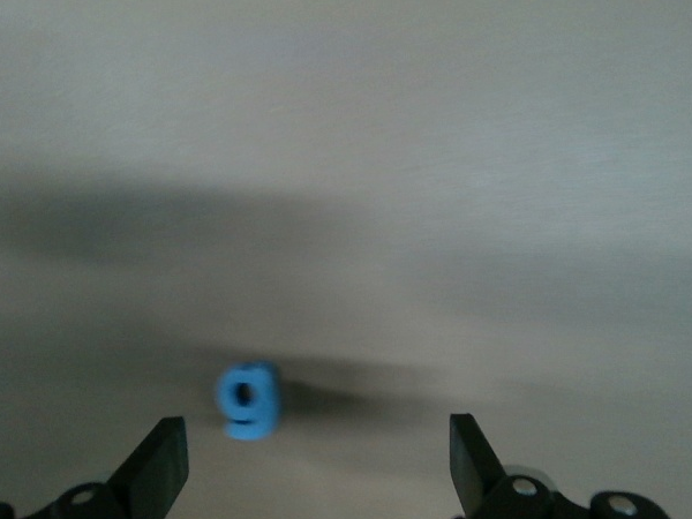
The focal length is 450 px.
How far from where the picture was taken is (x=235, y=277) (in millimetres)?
196

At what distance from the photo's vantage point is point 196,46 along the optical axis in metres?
0.184

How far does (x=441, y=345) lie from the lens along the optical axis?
0.197m

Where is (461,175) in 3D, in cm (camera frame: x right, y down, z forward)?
(4.9, -3.5, 18.7)

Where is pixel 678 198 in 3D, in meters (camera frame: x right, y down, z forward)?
(0.140, -0.025, 0.185)

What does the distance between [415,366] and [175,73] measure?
16.2cm

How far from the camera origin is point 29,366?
20.5 centimetres

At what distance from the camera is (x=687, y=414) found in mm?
197

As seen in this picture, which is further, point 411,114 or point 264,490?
point 264,490

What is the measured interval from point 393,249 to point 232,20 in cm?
11.6

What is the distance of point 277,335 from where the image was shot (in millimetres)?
199

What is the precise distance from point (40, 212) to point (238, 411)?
4.84 inches

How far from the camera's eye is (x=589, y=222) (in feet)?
0.615

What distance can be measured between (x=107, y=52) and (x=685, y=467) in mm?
312

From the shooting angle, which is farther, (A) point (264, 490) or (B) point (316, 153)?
(A) point (264, 490)

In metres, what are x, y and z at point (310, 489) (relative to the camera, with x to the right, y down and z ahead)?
(-0.017, 0.108, 0.209)

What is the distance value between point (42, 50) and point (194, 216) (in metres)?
0.093

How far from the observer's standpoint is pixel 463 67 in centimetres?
18.1

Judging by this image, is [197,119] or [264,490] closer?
[197,119]

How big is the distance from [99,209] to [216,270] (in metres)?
0.057

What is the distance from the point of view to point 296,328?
0.650 feet
